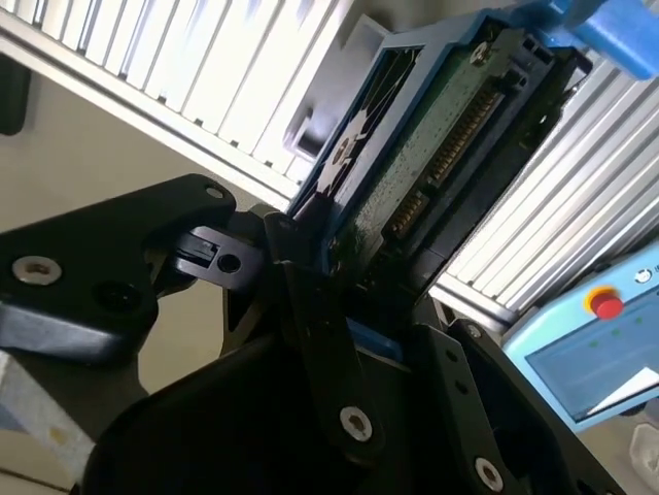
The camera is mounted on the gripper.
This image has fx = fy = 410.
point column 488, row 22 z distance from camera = 10.4 centimeters
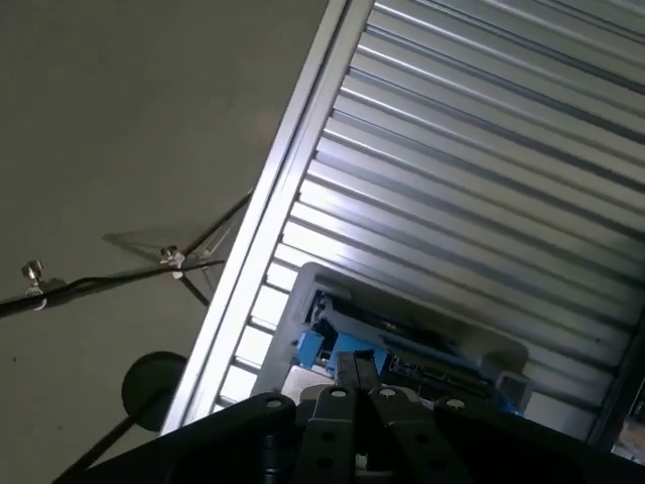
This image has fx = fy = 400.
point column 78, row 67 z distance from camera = 117.3 centimeters
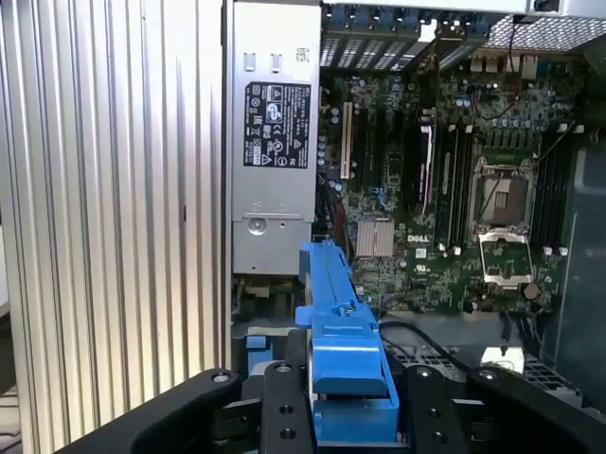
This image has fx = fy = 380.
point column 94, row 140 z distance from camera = 46.1 centimeters
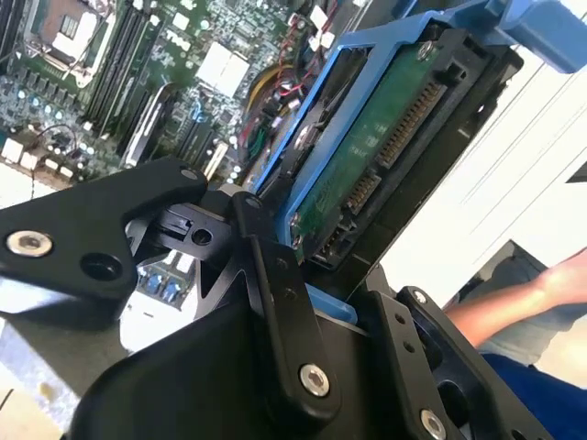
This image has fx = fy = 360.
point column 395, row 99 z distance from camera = 10.8 centimeters
